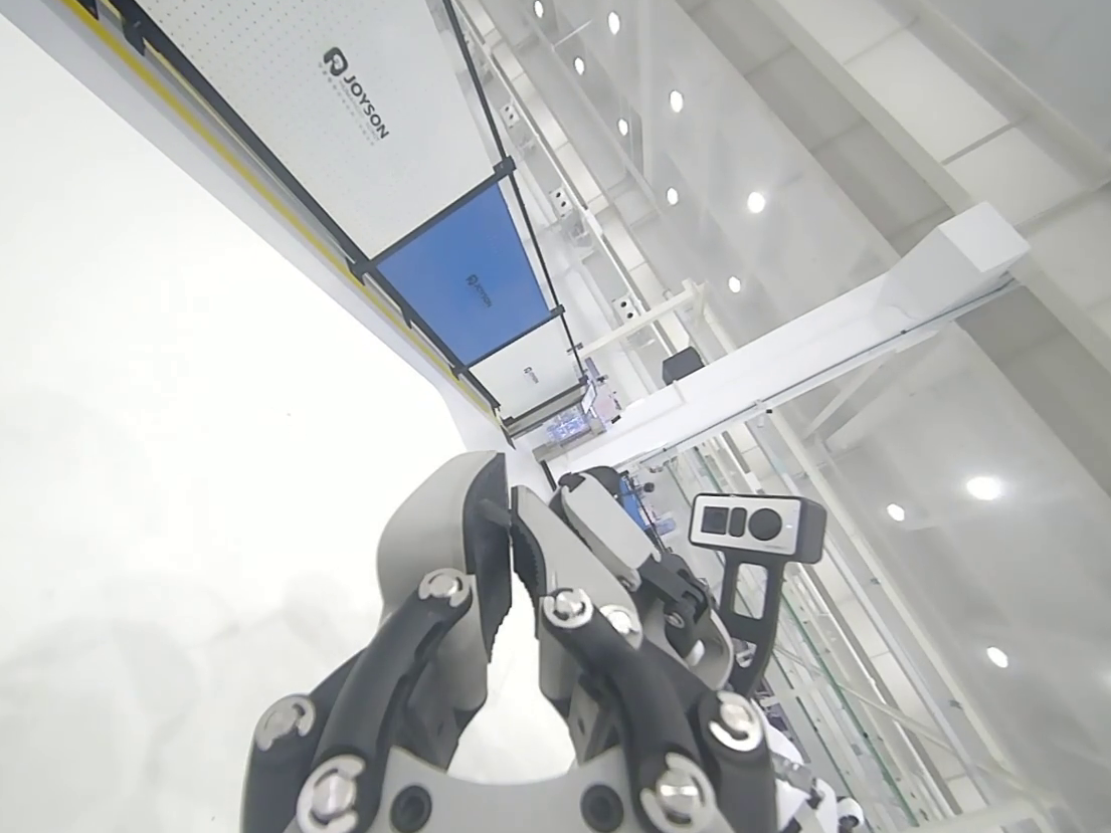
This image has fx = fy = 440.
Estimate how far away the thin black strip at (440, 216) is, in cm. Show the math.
Real span ≈ 71.4 cm
Edge pixels: (376, 264), (513, 162)
Span in pixels = √((513 - 376)² + (264 - 162)²) = 171 px
Distance from the camera = focal length · real span / span in pixels = 440 · 71.4 / 171 = 183.7 cm
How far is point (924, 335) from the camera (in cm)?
262.5
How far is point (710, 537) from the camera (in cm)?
25.6
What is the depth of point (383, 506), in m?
0.403
